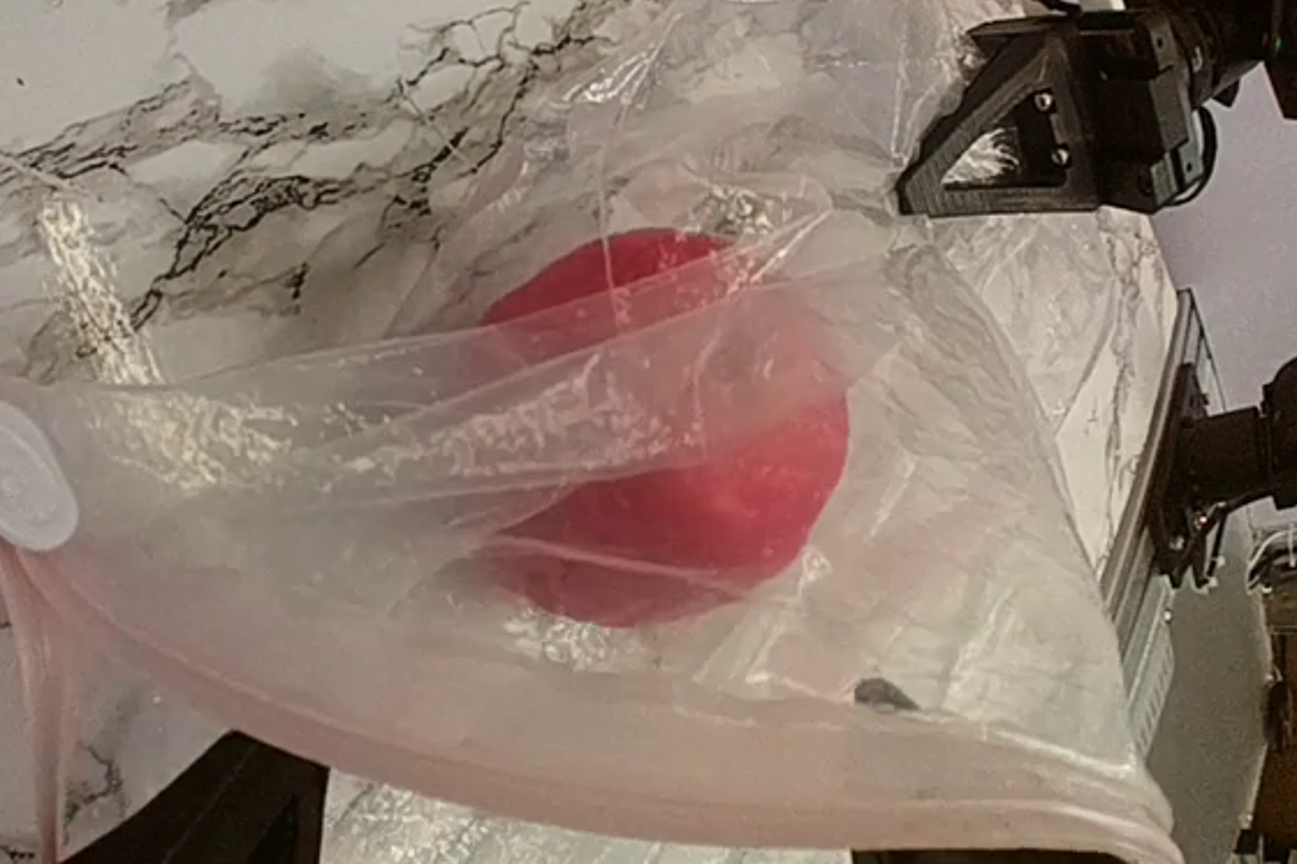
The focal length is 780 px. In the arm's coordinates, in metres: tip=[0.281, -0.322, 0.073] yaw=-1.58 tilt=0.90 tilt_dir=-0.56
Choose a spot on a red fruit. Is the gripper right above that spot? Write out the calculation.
Red fruit: at (661, 545)
Where the gripper would land: (415, 671)
Error right in the picture ≈ 0.037 m
Error up in the picture ≈ 0.025 m
Picture right, in the arm's axes = (cos(yaw), sin(yaw)) = (cos(-1.58), sin(-1.58)) = (-0.009, -1.000)
Picture up, in the arm's axes = (-sin(yaw), cos(yaw)) = (1.000, -0.009)
Move = error right × picture right + error up × picture up = 0.037 × (-0.009, -1.000) + 0.025 × (1.000, -0.009) = (0.025, -0.037) m
New position = tip + move = (0.281, -0.322) + (0.025, -0.037) = (0.306, -0.359) m
Length of the move = √(0.025² + (-0.037)²) = 0.045 m
Lined up (within 0.02 m)? 0.045 ≥ 0.02, so no
